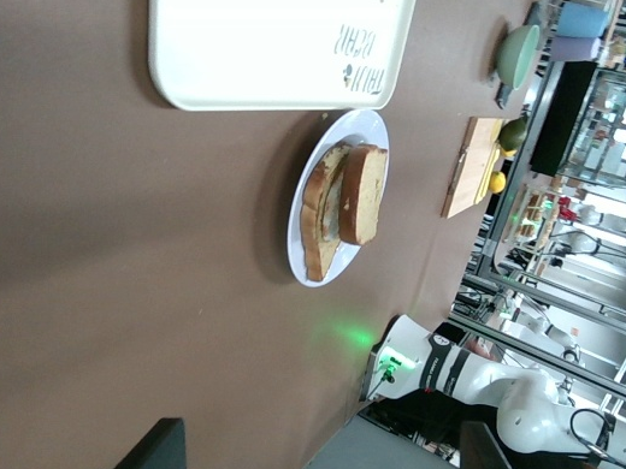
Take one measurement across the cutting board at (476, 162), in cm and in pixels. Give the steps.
Actual size: about 23.5 cm
Opposite edges: (462, 209), (490, 117)
Apparent size = sqrt((490 - 462)^2 + (209 - 117)^2) = 96 px
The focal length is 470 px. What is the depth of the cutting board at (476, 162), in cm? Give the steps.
Depth = focal length * actual size / apparent size = 470 * 23.5 / 96 = 115.1 cm
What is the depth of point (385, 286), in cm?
94.5
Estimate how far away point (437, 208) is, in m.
1.066
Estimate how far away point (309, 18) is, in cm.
43.1
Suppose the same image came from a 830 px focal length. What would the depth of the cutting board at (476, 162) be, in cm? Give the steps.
Depth = focal length * actual size / apparent size = 830 * 23.5 / 96 = 203.2 cm
